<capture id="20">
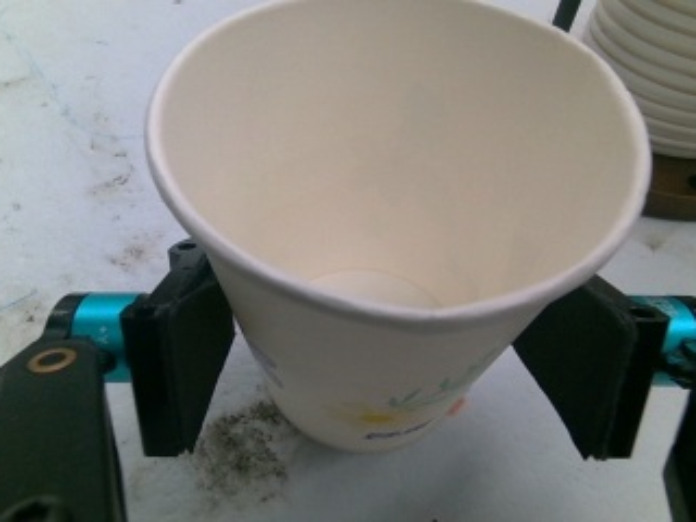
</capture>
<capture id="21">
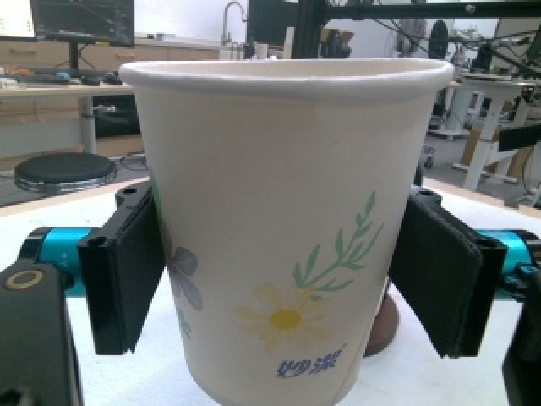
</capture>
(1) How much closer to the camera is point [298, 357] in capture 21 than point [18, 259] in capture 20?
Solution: 6.3 cm.
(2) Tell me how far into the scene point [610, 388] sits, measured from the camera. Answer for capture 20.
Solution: 7.2 cm.
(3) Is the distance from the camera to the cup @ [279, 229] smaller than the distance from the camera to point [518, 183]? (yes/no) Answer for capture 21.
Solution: Yes.
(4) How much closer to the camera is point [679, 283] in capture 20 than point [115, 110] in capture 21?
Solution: 241.7 cm.
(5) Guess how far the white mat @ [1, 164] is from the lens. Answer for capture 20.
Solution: 17.8 cm.
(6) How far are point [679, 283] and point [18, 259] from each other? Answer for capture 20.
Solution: 21.3 cm.
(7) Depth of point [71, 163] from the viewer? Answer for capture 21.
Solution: 118.3 cm.
